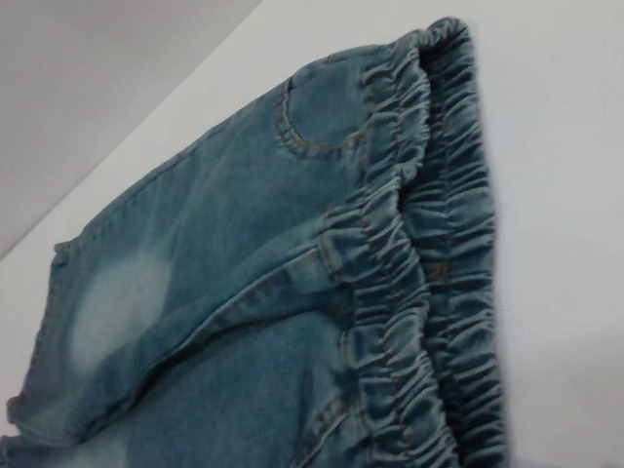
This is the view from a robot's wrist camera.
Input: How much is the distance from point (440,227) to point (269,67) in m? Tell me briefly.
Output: Roughly 0.232 metres.
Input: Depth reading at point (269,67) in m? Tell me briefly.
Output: 0.432 metres or so.
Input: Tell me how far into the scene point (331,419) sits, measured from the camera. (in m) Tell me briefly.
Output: Somewhere near 0.253 metres.
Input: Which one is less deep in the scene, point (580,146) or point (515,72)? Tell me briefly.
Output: Looks like point (580,146).
